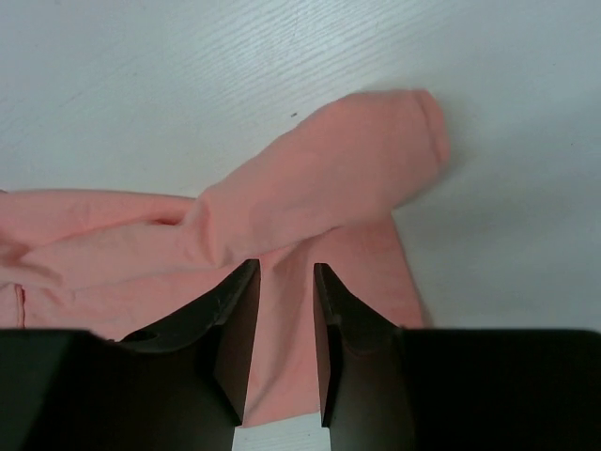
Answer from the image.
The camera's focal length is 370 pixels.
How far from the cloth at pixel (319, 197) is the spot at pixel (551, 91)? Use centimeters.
Somewhere around 14 centimeters.
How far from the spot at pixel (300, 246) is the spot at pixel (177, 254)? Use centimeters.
Somewhere around 9 centimeters.
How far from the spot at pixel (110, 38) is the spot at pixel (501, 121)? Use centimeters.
Somewhere around 27 centimeters.
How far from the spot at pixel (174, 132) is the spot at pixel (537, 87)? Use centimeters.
Somewhere around 23 centimeters.
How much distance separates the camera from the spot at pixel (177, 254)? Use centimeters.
I'd say 28 centimeters.
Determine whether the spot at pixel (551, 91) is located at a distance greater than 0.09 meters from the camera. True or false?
true
